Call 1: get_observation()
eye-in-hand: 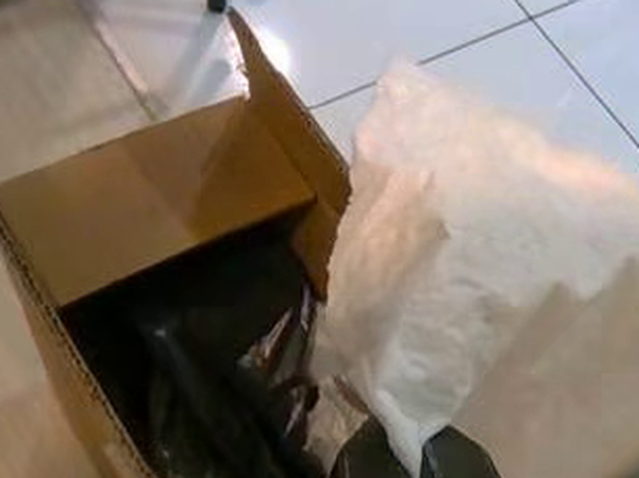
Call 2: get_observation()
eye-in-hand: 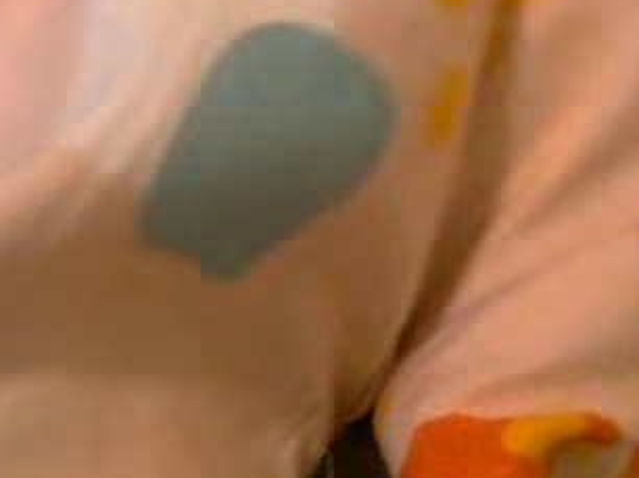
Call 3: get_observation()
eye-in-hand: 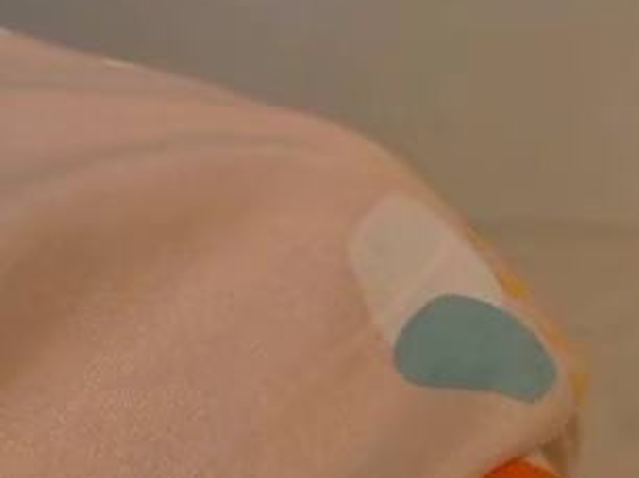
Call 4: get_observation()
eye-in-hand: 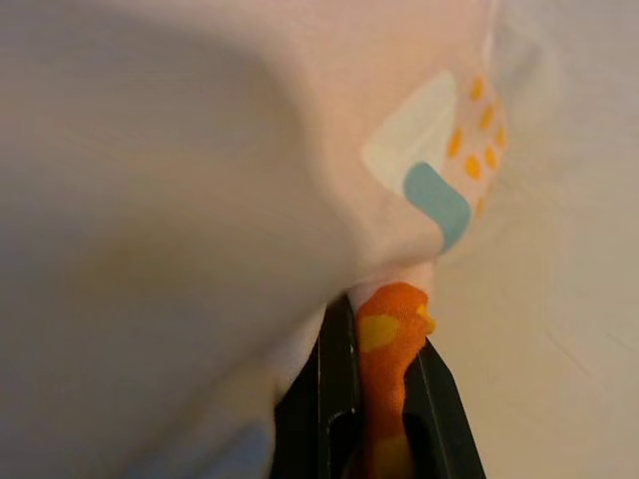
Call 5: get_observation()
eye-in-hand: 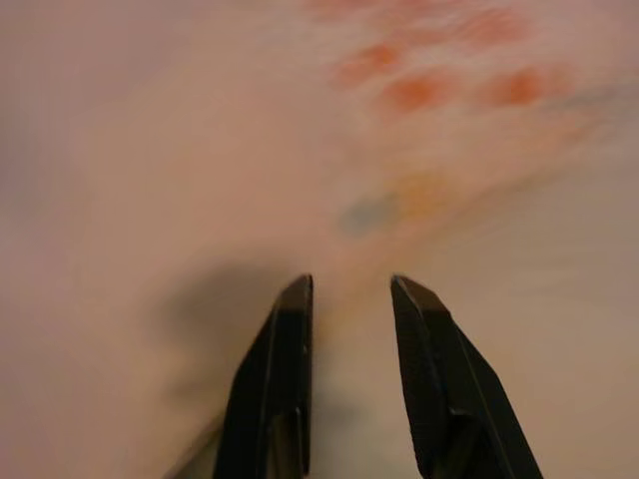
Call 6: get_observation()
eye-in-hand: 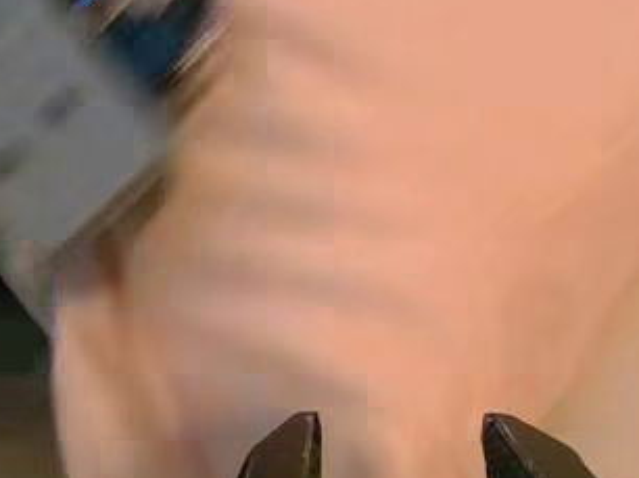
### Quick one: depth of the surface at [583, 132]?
approx. 23.7 cm

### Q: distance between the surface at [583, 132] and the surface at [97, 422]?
approx. 15.0 cm

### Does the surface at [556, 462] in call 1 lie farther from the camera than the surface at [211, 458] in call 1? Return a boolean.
false

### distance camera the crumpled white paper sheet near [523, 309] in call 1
approx. 10.7 cm

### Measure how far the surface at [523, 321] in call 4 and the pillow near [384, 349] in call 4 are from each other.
approx. 17.7 cm

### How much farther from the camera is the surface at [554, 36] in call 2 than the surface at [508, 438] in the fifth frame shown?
2.7 cm

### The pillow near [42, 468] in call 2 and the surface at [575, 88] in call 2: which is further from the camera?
the surface at [575, 88] in call 2

